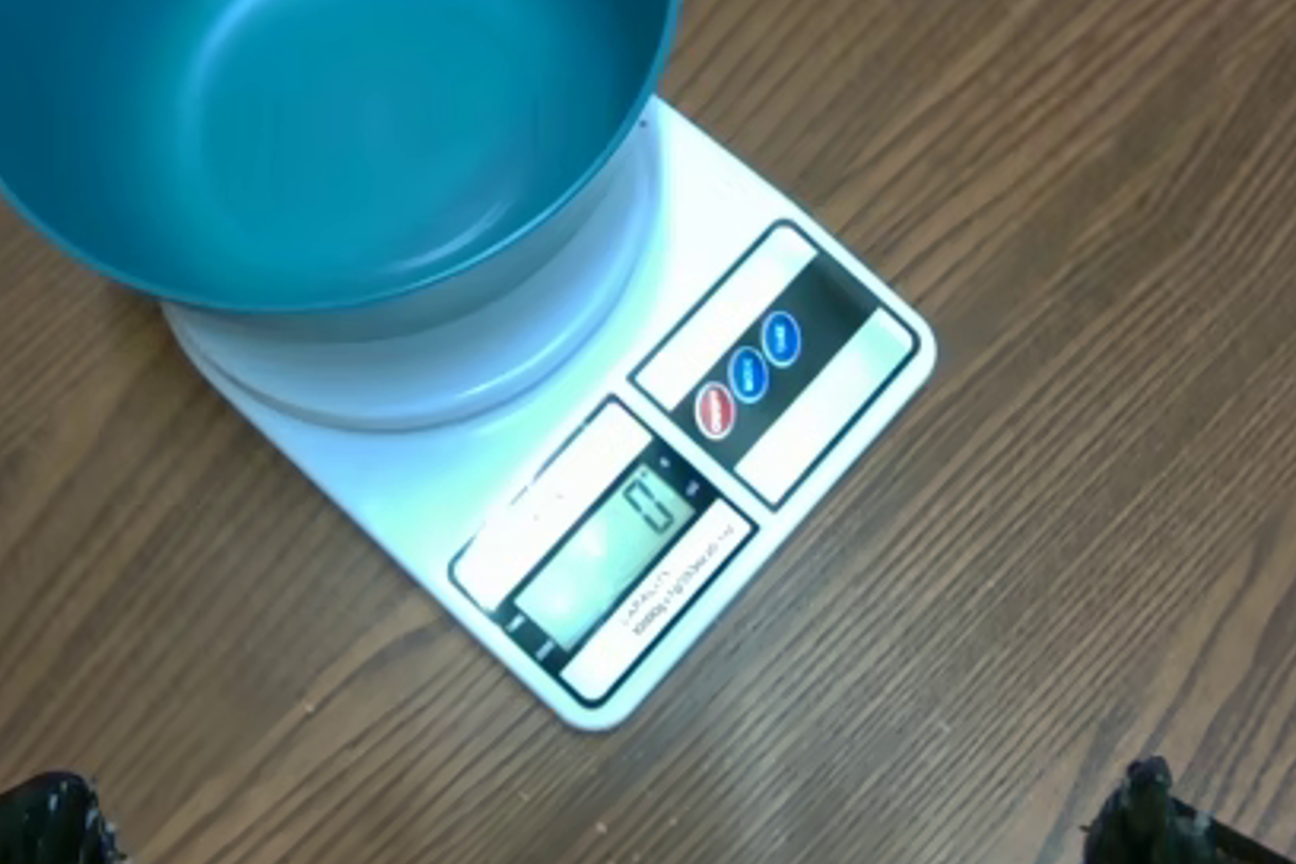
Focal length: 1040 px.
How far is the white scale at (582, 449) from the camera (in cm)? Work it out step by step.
Physical size ≈ 14.9 cm
Edge pixels: (375, 537), (735, 160)
Size in the image = √((735 - 375)² + (537 - 160)²) = 521 px
Depth = focal length · physical size / size in the image = 1040 · 14.9 / 521 = 29.7 cm
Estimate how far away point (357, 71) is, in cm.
28.9
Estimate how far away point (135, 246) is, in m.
0.251
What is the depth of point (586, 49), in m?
0.278
